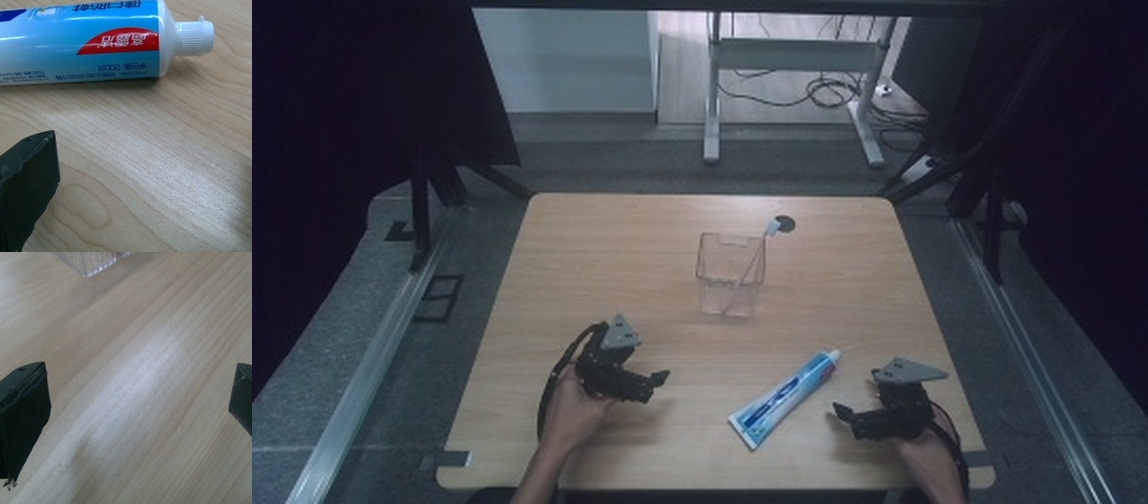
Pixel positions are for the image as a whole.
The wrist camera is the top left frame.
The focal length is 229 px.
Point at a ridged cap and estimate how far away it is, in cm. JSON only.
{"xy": [194, 36], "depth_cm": 11.1}
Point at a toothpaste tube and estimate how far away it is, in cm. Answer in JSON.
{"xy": [47, 44], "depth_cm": 10.5}
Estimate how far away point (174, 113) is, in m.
0.120
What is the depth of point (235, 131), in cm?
11.5
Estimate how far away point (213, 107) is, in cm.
12.2
